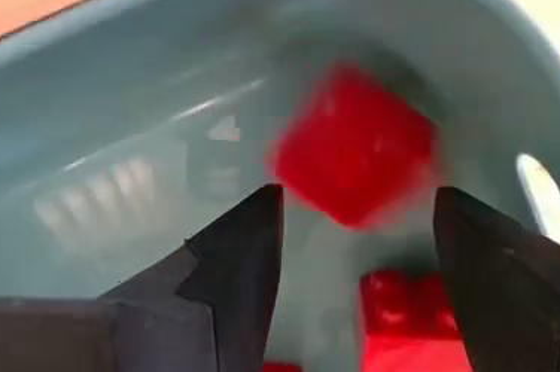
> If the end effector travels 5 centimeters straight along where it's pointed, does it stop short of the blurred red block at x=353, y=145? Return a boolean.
False
